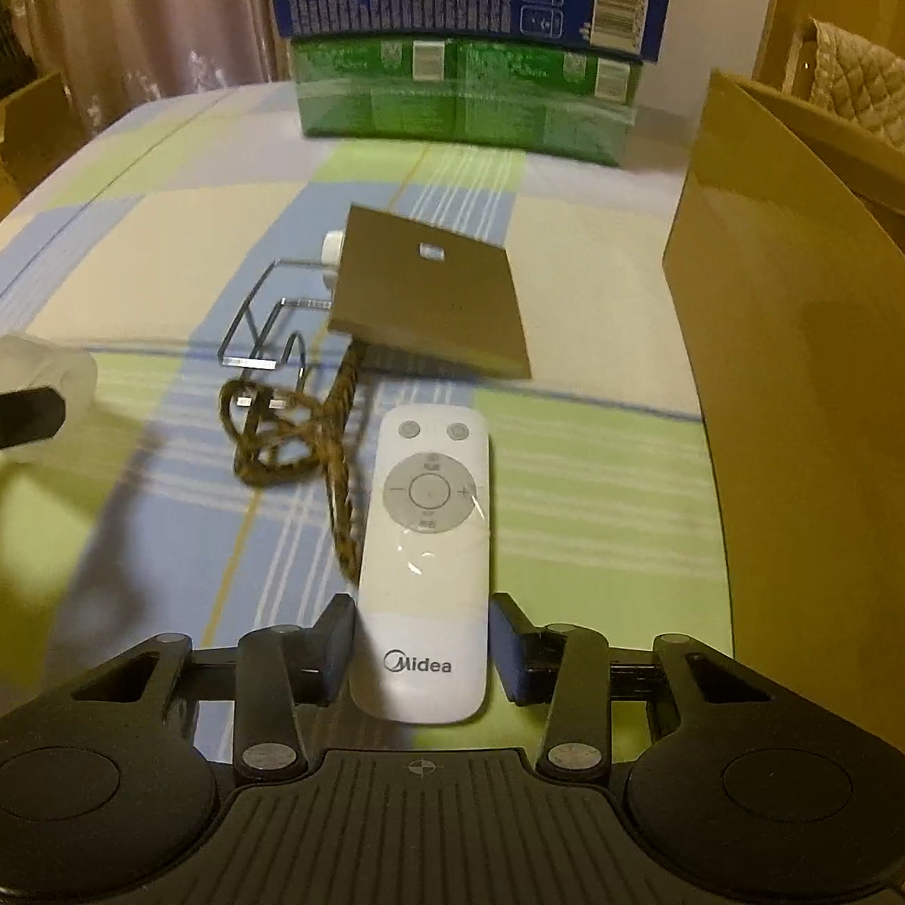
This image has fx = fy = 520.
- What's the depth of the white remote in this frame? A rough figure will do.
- 5 inches.
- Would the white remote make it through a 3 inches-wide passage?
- Yes.
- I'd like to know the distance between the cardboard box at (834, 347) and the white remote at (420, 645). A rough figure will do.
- 6 inches.
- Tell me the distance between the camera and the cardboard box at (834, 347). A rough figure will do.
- 4 inches.
